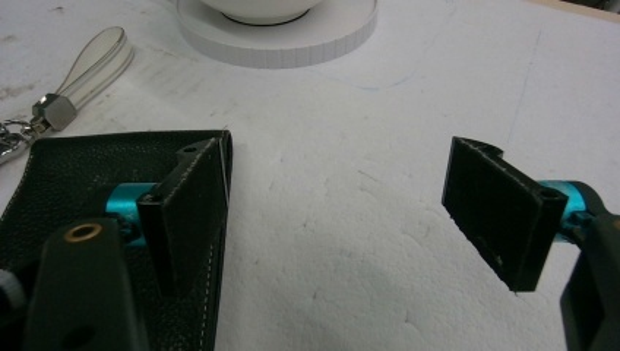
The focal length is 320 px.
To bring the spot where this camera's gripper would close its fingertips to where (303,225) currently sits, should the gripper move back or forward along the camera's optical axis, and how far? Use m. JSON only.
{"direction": "forward", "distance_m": 0.037}

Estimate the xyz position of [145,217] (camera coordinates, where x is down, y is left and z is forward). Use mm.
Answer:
(9, 37, 71)

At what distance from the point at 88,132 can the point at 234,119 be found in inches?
3.33

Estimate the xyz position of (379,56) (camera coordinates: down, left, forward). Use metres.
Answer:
(-0.088, -0.052, 0.235)

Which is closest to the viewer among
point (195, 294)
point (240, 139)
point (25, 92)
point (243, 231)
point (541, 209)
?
point (541, 209)

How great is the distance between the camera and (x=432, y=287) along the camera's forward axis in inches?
5.21

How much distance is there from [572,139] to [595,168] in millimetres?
22

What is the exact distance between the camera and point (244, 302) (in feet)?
0.42

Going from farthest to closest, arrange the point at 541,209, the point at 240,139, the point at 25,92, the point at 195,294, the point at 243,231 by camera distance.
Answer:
1. the point at 25,92
2. the point at 240,139
3. the point at 243,231
4. the point at 195,294
5. the point at 541,209

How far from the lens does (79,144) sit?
154mm

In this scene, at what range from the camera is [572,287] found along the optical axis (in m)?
0.07

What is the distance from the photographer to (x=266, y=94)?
20.7 centimetres

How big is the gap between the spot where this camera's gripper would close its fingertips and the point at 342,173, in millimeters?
57

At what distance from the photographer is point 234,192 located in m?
0.16

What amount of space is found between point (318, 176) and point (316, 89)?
0.07 meters

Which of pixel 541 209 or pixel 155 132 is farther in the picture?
pixel 155 132

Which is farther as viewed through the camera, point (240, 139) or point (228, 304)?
point (240, 139)

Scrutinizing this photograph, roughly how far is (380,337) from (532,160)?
13.1 cm

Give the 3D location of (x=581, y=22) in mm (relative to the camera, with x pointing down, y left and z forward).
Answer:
(-129, -230, 267)

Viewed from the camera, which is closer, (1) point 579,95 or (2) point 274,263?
(2) point 274,263

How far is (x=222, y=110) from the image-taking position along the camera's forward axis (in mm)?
198

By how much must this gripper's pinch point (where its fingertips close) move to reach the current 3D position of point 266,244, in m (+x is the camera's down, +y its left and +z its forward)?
(0.025, 0.028, 0.031)

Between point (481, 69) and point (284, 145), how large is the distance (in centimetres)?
15.7

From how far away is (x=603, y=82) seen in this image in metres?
0.22

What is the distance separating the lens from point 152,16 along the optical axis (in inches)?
10.62

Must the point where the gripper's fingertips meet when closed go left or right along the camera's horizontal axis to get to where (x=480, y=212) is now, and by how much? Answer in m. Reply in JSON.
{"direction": "right", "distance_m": 0.039}
